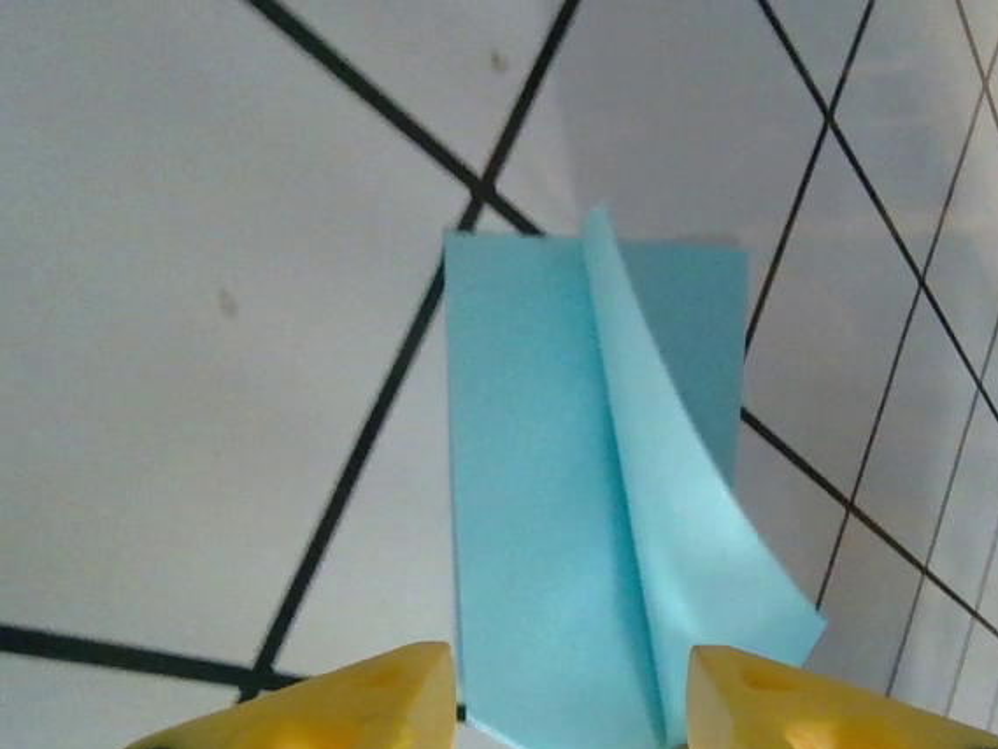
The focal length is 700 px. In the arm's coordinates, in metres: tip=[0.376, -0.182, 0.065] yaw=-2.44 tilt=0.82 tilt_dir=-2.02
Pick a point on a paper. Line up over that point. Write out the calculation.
Paper: at (609, 553)
Where the gripper would land: (369, 572)
Offset right in the image ≈ 0.066 m
Offset up in the image ≈ -0.013 m (measured in the arm's xy plane; from this camera angle, the point appears above the landing spot)
Image right, in the arm's axes = (cos(yaw), sin(yaw)) = (cos(-2.44), sin(-2.44)) = (-0.764, -0.645)
Image up, in the arm's axes = (-sin(yaw), cos(yaw)) = (0.645, -0.764)
Move = offset right × image right + offset up × image up = 0.066 × (-0.764, -0.645) + (-0.013) × (0.645, -0.764) = (-0.059, -0.033) m
Target = tip + move = (0.376, -0.182) + (-0.059, -0.033) = (0.317, -0.215) m
Distance to move = √((-0.059)² + (-0.033)²) = 0.068 m
Lined up before the move (within 0.02 m)? 0.068 ≥ 0.02, so no
